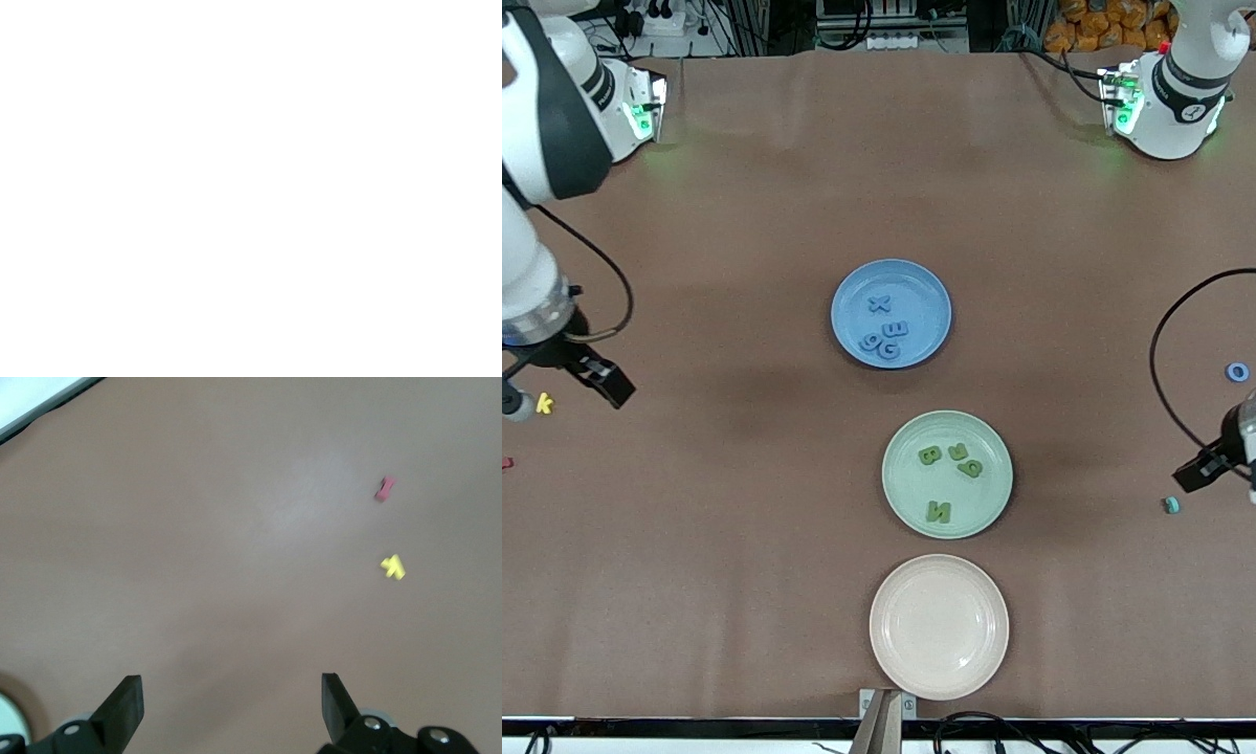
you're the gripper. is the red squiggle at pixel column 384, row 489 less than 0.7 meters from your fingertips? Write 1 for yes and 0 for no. 1
